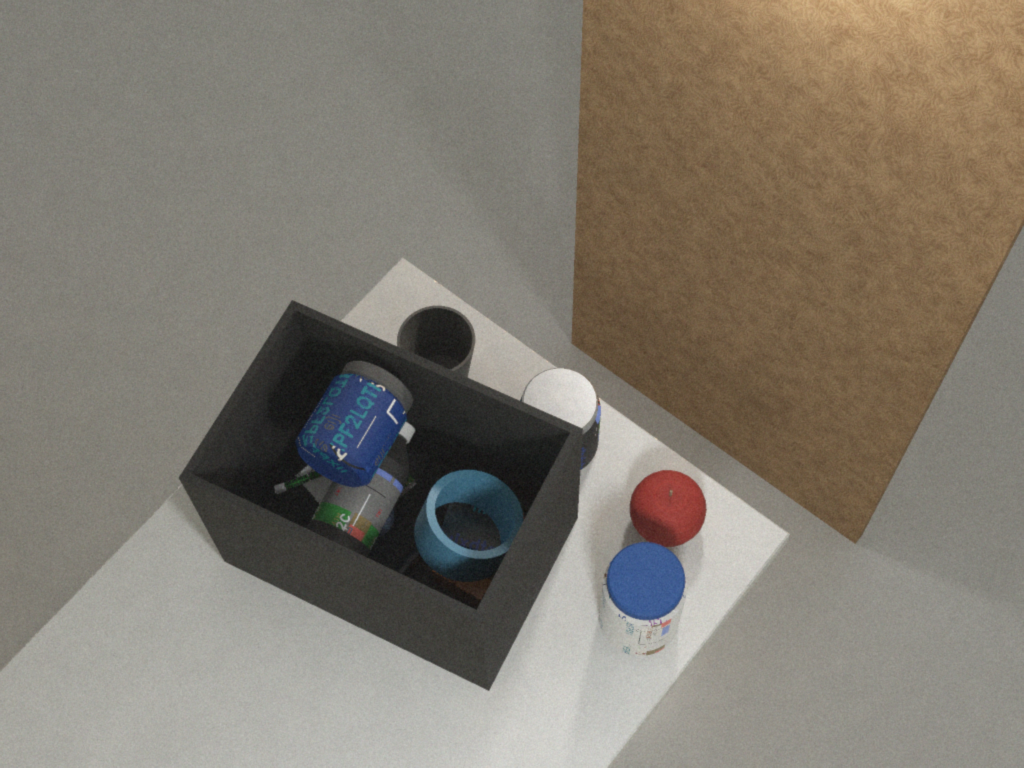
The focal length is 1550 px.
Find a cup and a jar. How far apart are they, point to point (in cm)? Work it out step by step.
Cup: at (439, 337), depth ≈ 163.8 cm
Jar: at (355, 424), depth ≈ 138.9 cm
Gap across the image ≈ 10.6 cm
Depth gap = 163.8 − 138.9 = 24.9 cm
Straight-line distance = √(gap across the image² + depth gap²) = √(10.6² + 24.9²) = 27.1 cm
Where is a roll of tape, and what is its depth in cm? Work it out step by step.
Location: (480, 497)
Edge pixels: (442, 575), (491, 476)
Size in pixels = √((491 − 442)² + (575 − 476)²) = 110 px
True size ≈ 10.3 cm
Depth = focal length × true size / size in pixels = 1550 × 10.3 / 110 = 145.1 cm
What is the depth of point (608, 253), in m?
2.159
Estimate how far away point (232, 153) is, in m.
2.656
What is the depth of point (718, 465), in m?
2.385
